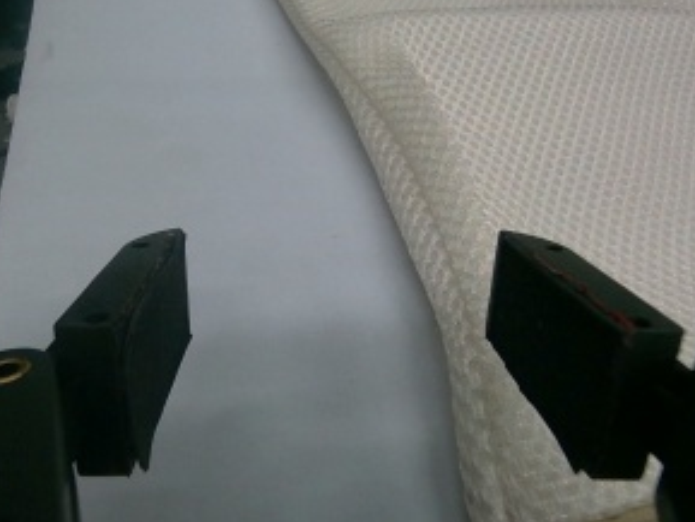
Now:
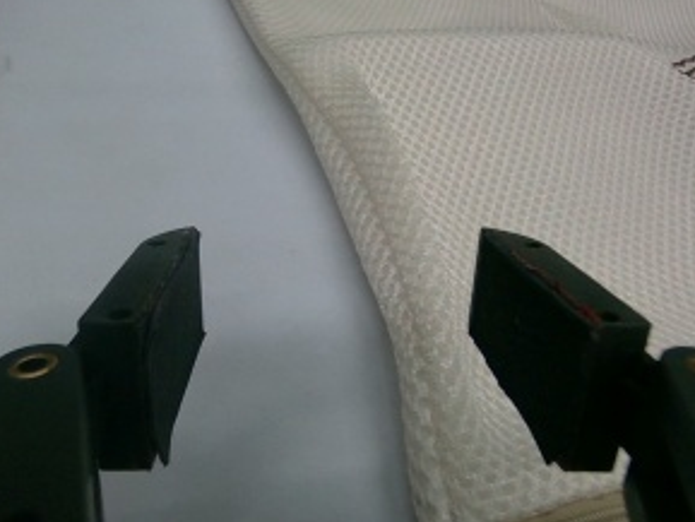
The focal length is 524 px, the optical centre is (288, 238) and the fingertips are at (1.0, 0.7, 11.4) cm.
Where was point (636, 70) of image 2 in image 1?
out of view
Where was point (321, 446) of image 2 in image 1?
[366, 437]
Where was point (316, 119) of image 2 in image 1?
[359, 101]
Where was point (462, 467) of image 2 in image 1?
[520, 464]
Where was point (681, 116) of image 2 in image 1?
out of view
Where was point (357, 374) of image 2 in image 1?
[404, 363]
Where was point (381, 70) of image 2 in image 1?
[427, 50]
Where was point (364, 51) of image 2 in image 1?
[410, 31]
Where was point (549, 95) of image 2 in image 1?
[608, 74]
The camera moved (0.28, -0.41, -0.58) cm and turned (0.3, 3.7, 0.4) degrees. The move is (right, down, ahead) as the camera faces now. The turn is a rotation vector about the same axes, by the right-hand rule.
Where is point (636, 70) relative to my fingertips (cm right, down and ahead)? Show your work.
Match in image 1: out of view, so can't triangulate
Estimated depth ~ 23.5 cm
Right of the camera ~ 15.8 cm
Down from the camera ~ -7.6 cm
From the fingertips = (right, down, depth) - fingertips = (15.8, -7.6, 23.5) - (1.0, 0.7, 11.4) = (14.8, -8.3, 12.1) cm
Between the fingers? no
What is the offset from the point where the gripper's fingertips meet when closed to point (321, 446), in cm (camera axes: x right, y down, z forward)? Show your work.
Match in image 1: (366, 437)
Lens distortion: small, but the shift is too small to rely on once the turn is undone
Estimated depth ~ 13.0 cm
Right of the camera = (x - centre x) * depth / focal length = (321 - 288) * 13.0 / 524 = 0.8 cm
Down from the camera = (y - centre y) * depth / focal length = (446 - 238) * 13.0 / 524 = 5.2 cm
From the fingertips = (right, down, depth) - fingertips = (0.8, 5.2, 13.0) - (1.0, 0.7, 11.4) = (-0.2, 4.5, 1.6) cm
Between the fingers? no
